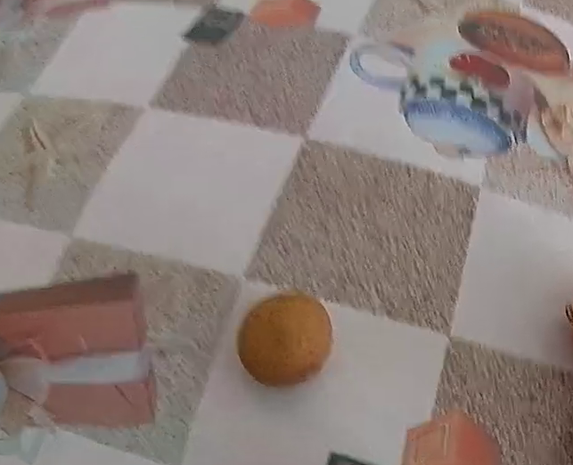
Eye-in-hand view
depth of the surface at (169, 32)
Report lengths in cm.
23.4 centimeters.
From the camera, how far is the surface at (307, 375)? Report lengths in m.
0.142 meters.
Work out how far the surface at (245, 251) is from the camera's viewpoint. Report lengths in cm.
17.6 centimeters.
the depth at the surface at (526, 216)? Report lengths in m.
0.183 meters.
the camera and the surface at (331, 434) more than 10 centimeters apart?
Yes.
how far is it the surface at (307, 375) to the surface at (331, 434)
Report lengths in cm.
1.9 centimeters.
